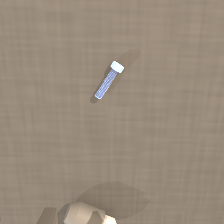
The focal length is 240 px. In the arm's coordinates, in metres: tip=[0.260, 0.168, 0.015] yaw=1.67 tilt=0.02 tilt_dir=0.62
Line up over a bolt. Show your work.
Bolt: pixel (109, 79)
Where the gripper would land: (129, 128)
Error right in the image ≈ -0.016 m
Error up in the image ≈ 0.043 m
Image right, in the arm's axes = (cos(yaw), sin(yaw)) = (cos(1.67), sin(1.67)) = (-0.099, 0.995)
Image up, in the arm's axes = (-sin(yaw), cos(yaw)) = (-0.995, -0.099)
Move = error right × image right + error up × image up = -0.016 × (-0.099, 0.995) + 0.043 × (-0.995, -0.099) = (-0.041, -0.020) m
Goal = tip + move = (0.260, 0.168) + (-0.041, -0.020) = (0.219, 0.148) m
Distance to move = √((-0.041)² + (-0.020)²) = 0.046 m
Already lined up (within 0.02 m)? 0.046 ≥ 0.02, so no
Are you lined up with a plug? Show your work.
Plug: pixel (87, 216)
Where the gripper would land: (129, 128)
Error right in the image ≈ -0.035 m
Error up in the image ≈ -0.072 m
Image right, in the arm's axes = (cos(yaw), sin(yaw)) = (cos(1.67), sin(1.67)) = (-0.099, 0.995)
Image up, in the arm's axes = (-sin(yaw), cos(yaw)) = (-0.995, -0.099)
Move = error right × image right + error up × image up = -0.035 × (-0.099, 0.995) + (-0.072) × (-0.995, -0.099) = (0.075, -0.028) m
Goal = tip + move = (0.260, 0.168) + (0.075, -0.028) = (0.335, 0.140) m
Distance to move = √(0.075² + (-0.028)²) = 0.080 m
Lined up (within 0.02 m)? 0.080 ≥ 0.02, so no
